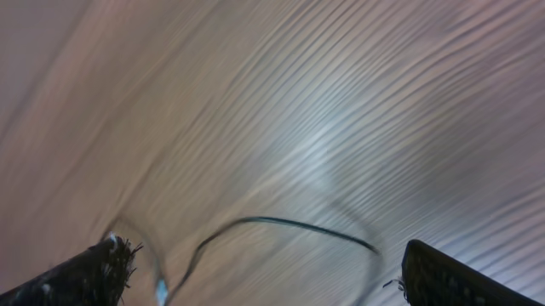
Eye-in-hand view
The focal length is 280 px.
1. From the viewpoint of this shot, is the surface at (243,150) under 8.5 inches away? Write 1 for yes and 0 for no.
0
2. From the viewpoint of this shot, is the surface at (516,115) under 20 inches away? Write 1 for yes and 0 for no.
1
3. From the viewpoint of this shot, is the surface at (483,121) under 20 inches away? Write 1 for yes and 0 for no.
1
